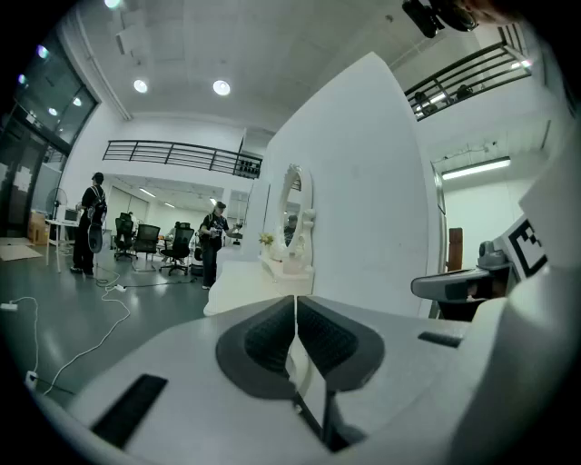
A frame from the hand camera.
Which one's nearer, the spot at (241, 140) or the spot at (189, 185)? Use a full sentence.
Answer: The nearer to the camera, of the spot at (241, 140) and the spot at (189, 185), is the spot at (189, 185).
What depth does the camera see the spot at (179, 247) at (metres)? Use a full sentence.
Answer: The image puts the spot at (179, 247) at a depth of 2.65 m.
How far does the spot at (256, 252) lie from the point of view of this shot (metres)? Use a full sentence.
Answer: The spot at (256, 252) is at a depth of 1.89 m.
The spot at (362, 288) is how far from the camera (metres)? Use a full sentence.
Answer: From the lens, the spot at (362, 288) is about 0.38 m away.
How distant is the spot at (362, 288) from the spot at (189, 185) (metres)? Use a full sentence.
Answer: The 3D distance between the spot at (189, 185) and the spot at (362, 288) comes to 4.85 m.
What distance is there between the spot at (333, 178) and the spot at (243, 114) (metres)? Use a full sentence.
Answer: The segment joining the spot at (333, 178) and the spot at (243, 114) has a length of 5.03 m.
How much farther away does the spot at (243, 114) sit than the spot at (333, 178) (metres)? Use a full sentence.
Answer: The range offset of the spot at (243, 114) beyond the spot at (333, 178) is 3.00 m.
